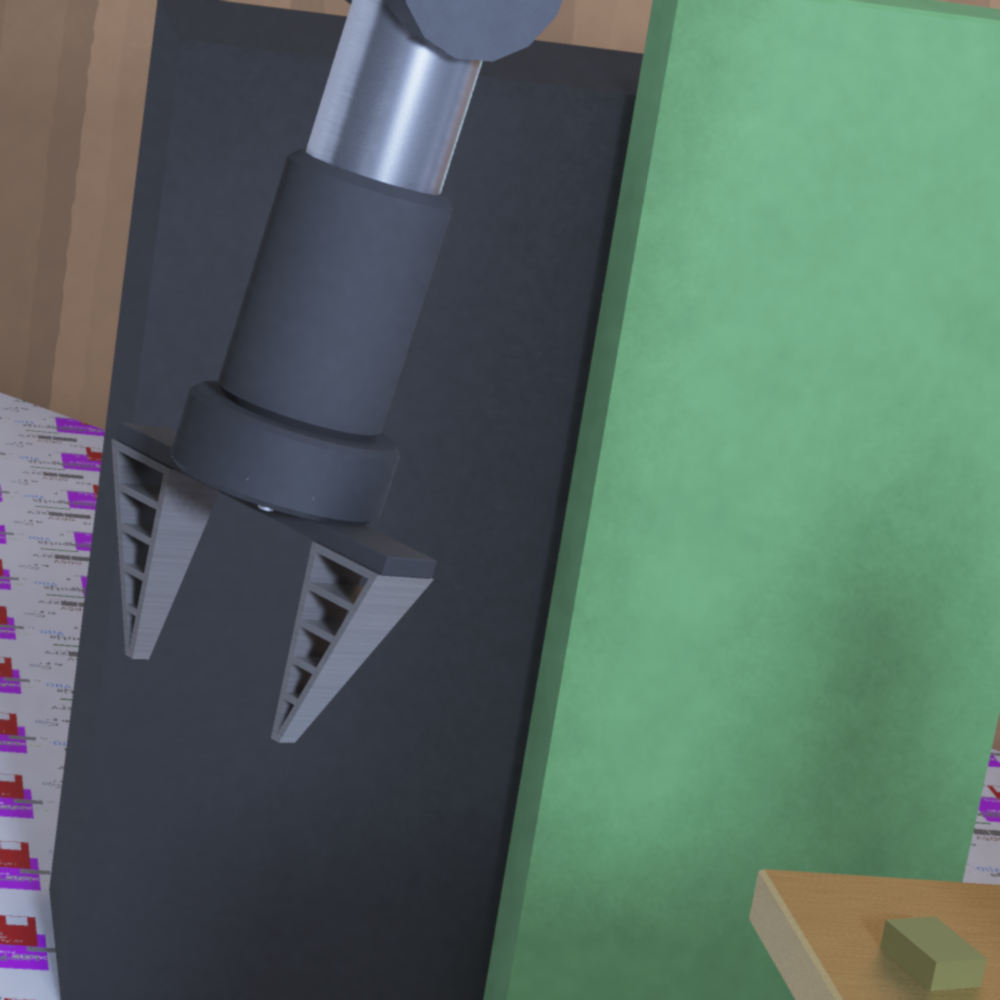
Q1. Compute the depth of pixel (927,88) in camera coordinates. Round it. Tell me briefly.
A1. The camera sees pixel (927,88) at a depth of 2.6 meters.

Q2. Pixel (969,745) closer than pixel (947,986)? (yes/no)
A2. No.

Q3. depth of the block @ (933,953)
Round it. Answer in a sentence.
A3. The camera sees the block @ (933,953) at a depth of 1.4 meters.

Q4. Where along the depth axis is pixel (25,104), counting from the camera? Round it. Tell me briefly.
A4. The camera depth at pixel (25,104) is 4.7 meters.

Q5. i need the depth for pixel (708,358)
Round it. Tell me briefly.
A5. Looking through the camera, pixel (708,358) is about 2.7 meters away.

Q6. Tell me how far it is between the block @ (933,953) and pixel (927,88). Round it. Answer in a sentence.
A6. Measured in 3D, the distance from the block @ (933,953) to pixel (927,88) is 1.4 meters.

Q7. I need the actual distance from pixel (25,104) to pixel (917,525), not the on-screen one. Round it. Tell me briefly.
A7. Pixel (25,104) and pixel (917,525) sit about 2.3 meters from each other.

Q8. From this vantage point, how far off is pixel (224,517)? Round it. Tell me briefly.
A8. Pixel (224,517) lies at roughly 2.8 meters from the camera.

